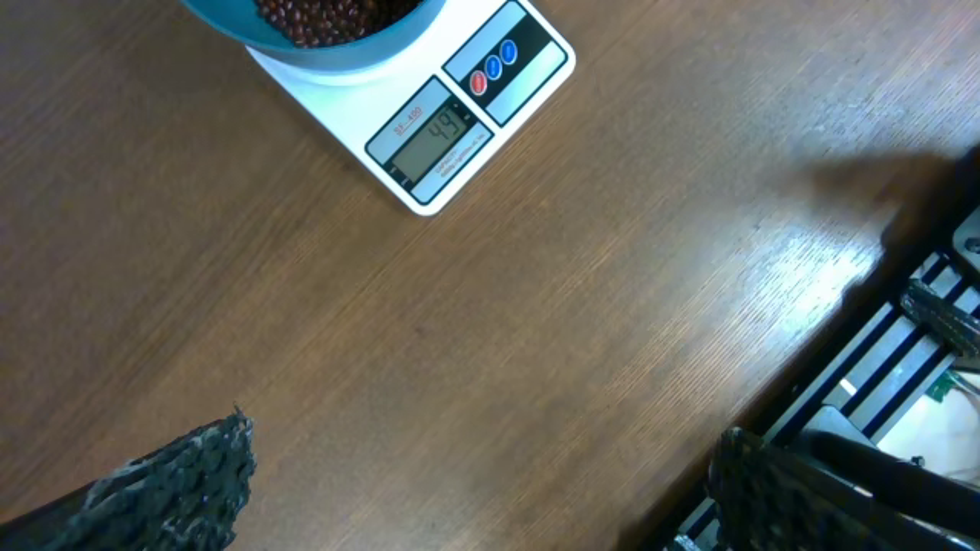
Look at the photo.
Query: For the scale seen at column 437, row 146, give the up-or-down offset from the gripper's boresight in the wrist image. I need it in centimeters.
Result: The TCP, moving up or down in the tool frame to center on the scale seen at column 437, row 146, needs to go 0.6 centimeters up.
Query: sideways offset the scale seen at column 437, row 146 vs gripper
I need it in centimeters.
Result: In the left-right direction, the scale seen at column 437, row 146 is displaced from the claw by 3.5 centimeters left.
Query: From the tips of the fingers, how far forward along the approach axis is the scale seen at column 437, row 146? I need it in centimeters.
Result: The gripper's remaining advance to be level with the scale seen at column 437, row 146 is 26.1 centimeters.
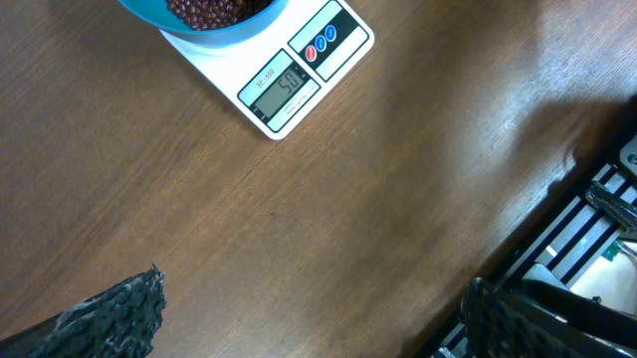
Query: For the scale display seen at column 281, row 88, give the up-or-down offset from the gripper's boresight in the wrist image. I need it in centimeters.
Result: The TCP, moving up or down in the tool frame to center on the scale display seen at column 281, row 88, needs to go 1.2 centimeters up.
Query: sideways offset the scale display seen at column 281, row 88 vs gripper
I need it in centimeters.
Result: In the left-right direction, the scale display seen at column 281, row 88 is displaced from the claw by 3.8 centimeters left.
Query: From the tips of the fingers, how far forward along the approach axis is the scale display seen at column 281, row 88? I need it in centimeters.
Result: The gripper's remaining advance to be level with the scale display seen at column 281, row 88 is 26.3 centimeters.
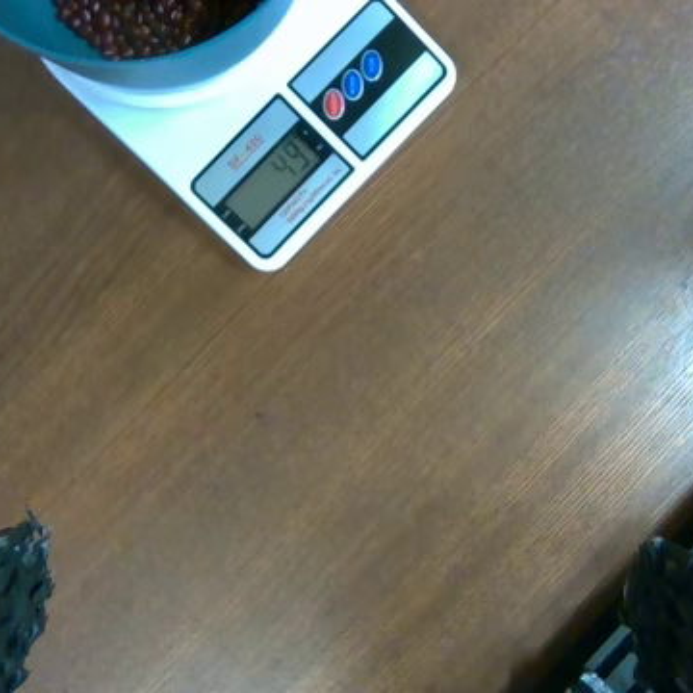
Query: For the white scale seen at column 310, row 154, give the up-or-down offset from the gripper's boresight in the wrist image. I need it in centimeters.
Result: The TCP, moving up or down in the tool frame to center on the white scale seen at column 310, row 154, needs to go 1.9 centimeters up.
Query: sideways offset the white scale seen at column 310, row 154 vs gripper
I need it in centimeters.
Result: In the left-right direction, the white scale seen at column 310, row 154 is displaced from the claw by 2.0 centimeters left.
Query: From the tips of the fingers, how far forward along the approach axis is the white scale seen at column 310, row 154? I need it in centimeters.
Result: The gripper's remaining advance to be level with the white scale seen at column 310, row 154 is 26.8 centimeters.
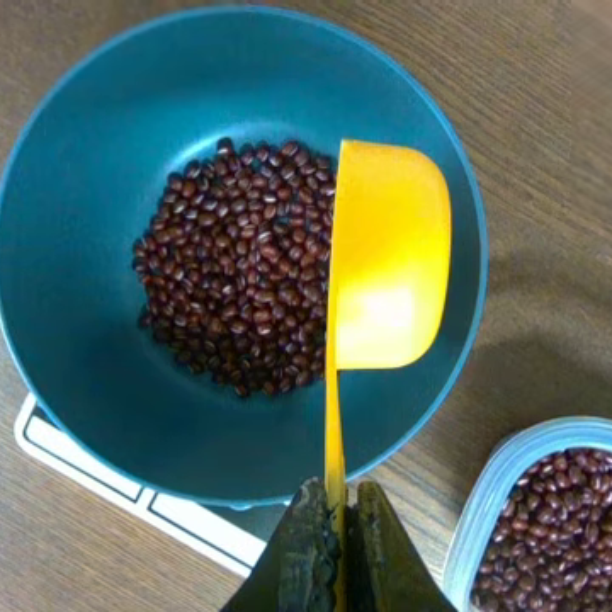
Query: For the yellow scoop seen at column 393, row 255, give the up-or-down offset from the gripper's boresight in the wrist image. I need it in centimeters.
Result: The TCP, moving up or down in the tool frame to center on the yellow scoop seen at column 393, row 255, needs to go 3.0 centimeters up.
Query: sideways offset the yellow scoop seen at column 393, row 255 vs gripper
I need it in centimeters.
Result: In the left-right direction, the yellow scoop seen at column 393, row 255 is displaced from the claw by 1.0 centimeters right.
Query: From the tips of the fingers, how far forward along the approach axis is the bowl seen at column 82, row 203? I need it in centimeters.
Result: The gripper's remaining advance to be level with the bowl seen at column 82, row 203 is 14.2 centimeters.
